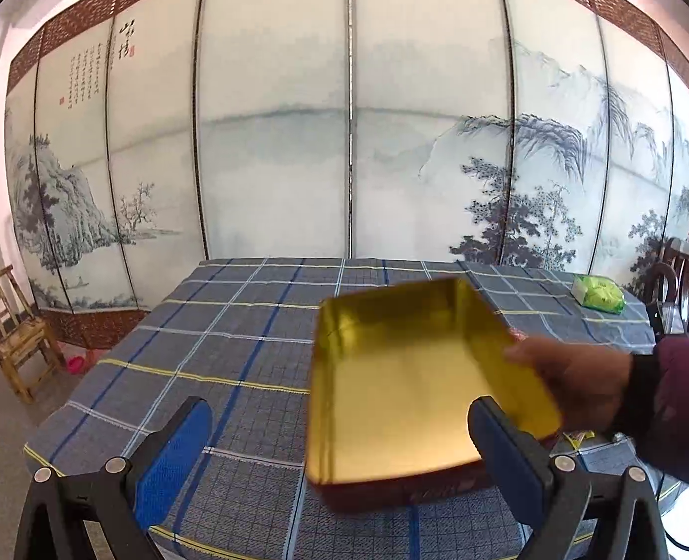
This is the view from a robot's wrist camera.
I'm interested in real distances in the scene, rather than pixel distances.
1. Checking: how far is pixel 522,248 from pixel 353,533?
That's roughly 1.001 meters.
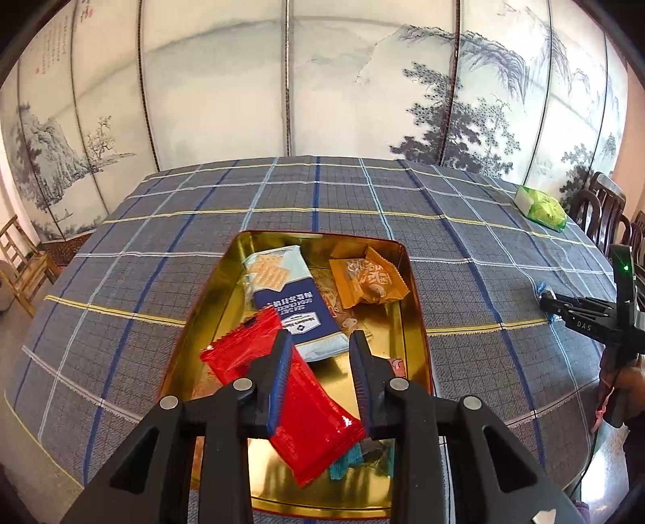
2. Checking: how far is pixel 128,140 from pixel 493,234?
That's roughly 1.149 meters.
